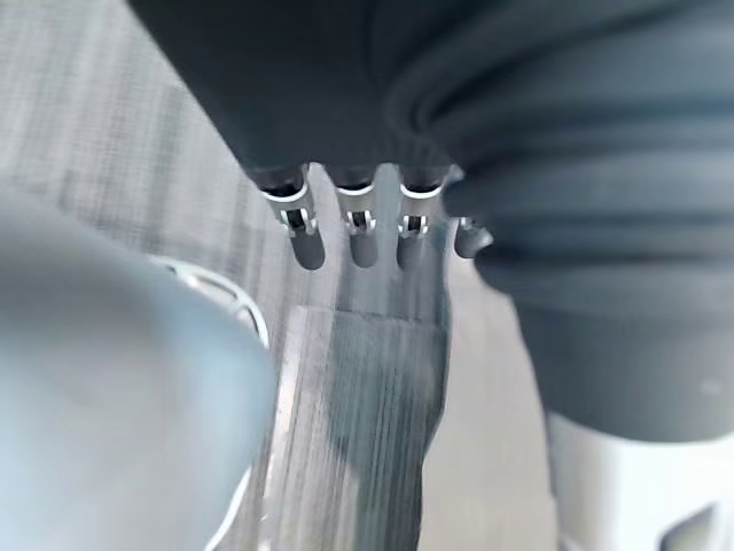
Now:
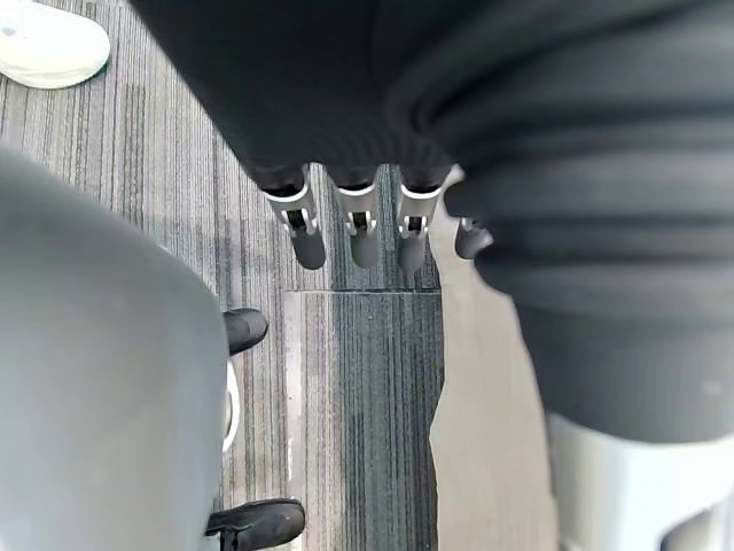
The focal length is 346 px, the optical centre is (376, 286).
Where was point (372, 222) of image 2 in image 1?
on the gripper
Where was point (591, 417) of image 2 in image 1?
on the gripper
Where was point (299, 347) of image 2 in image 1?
[298, 361]
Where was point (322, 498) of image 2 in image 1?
[295, 522]
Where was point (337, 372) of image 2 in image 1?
[330, 392]
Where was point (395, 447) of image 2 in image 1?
[375, 476]
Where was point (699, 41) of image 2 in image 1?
on the gripper
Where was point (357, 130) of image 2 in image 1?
on the gripper
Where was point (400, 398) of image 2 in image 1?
[388, 427]
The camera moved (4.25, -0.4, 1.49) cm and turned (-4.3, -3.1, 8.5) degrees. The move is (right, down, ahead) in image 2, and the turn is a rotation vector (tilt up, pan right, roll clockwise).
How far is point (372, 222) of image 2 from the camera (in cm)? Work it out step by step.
In image 1: it moves with the camera, so can't triangulate
Estimated depth ≈ 17.2 cm
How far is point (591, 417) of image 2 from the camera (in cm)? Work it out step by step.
In image 1: it moves with the camera, so can't triangulate
Estimated depth ≈ 6.0 cm
